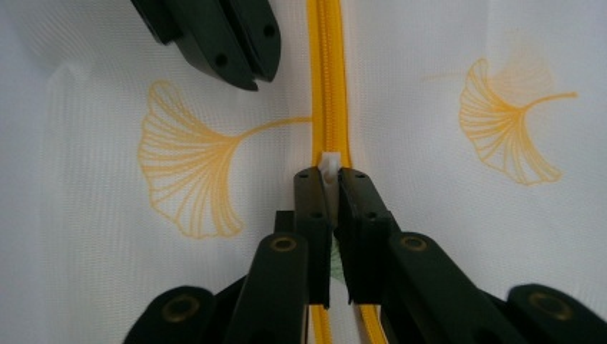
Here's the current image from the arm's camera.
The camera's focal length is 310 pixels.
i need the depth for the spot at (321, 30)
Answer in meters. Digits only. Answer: 0.120
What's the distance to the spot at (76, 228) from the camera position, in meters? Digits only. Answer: 0.100
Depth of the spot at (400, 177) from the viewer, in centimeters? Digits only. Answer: 12.5
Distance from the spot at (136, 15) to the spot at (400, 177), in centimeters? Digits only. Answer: 11.5
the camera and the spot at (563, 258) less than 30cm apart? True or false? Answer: true
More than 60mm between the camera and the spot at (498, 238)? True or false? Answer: true
